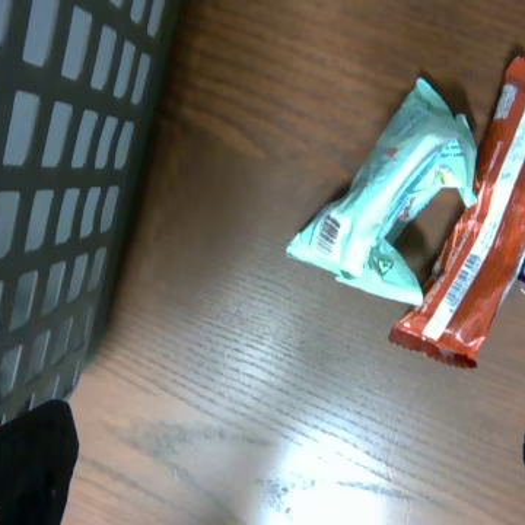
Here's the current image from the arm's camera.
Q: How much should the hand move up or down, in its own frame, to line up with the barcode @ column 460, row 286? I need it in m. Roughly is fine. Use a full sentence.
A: The TCP, moving up or down in the tool frame to center on the barcode @ column 460, row 286, needs to go 0.05 m down.
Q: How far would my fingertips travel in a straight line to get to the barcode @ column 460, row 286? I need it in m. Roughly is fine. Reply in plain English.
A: Straight-line range from the fingertips to the barcode @ column 460, row 286: 0.19 m.
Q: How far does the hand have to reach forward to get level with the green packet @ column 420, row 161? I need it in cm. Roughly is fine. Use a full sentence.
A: The gripper's remaining advance to be level with the green packet @ column 420, row 161 is 17 cm.
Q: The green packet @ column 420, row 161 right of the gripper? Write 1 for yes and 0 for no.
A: 1
